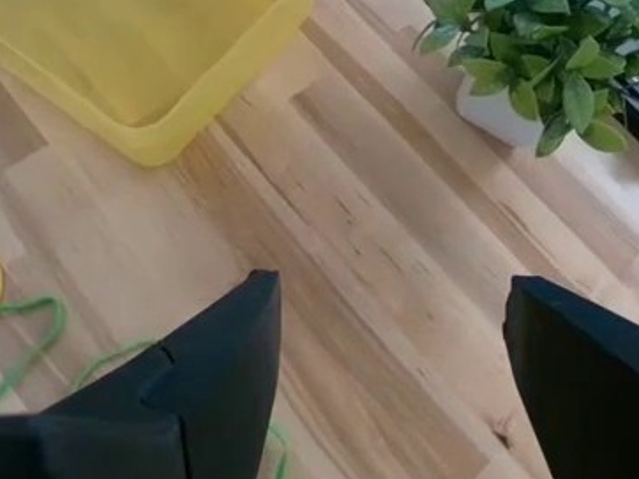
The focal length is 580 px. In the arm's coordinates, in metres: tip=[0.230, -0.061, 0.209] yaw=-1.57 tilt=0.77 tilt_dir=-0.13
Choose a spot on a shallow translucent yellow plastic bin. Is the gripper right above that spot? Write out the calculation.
Shallow translucent yellow plastic bin: pixel (136, 25)
Going straight down, the gripper lands at: (314, 383)
Offset right in the image ≈ -0.125 m
Offset up in the image ≈ 0.222 m
Image right, in the arm's axes = (cos(yaw), sin(yaw)) = (cos(-1.57), sin(-1.57)) = (0.001, -1.000)
Image up, in the arm's axes = (-sin(yaw), cos(yaw)) = (1.000, 0.001)
Move = offset right · image right + offset up · image up = -0.125 · (0.001, -1.000) + 0.222 · (1.000, 0.001) = (0.222, 0.125) m
Target = tip + move = (0.230, -0.061) + (0.222, 0.125) = (0.452, 0.064) m
Distance to move = √(0.222² + 0.125²) = 0.255 m
Lined up (within 0.02 m)? 0.255 ≥ 0.02, so no
